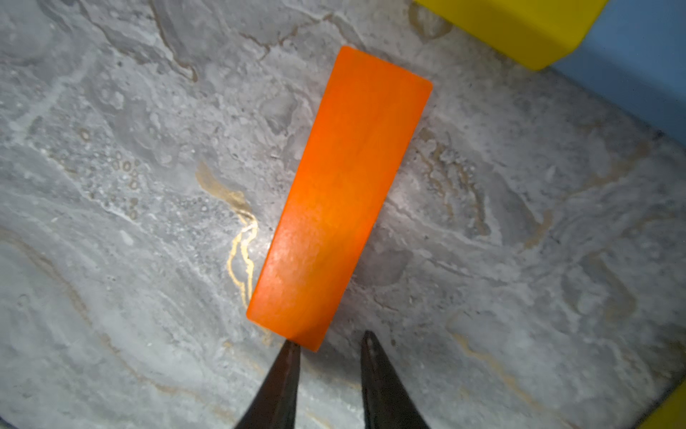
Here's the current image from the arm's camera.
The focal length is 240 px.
Robot, how far are your fingertips from the yellow block located at x=520, y=34?
(A) 72 millimetres (B) 112 millimetres
Answer: B
Give me the fingertip distance to the orange block located at x=345, y=192.
(A) 59 millimetres (B) 90 millimetres (C) 139 millimetres (D) 38 millimetres
Answer: A
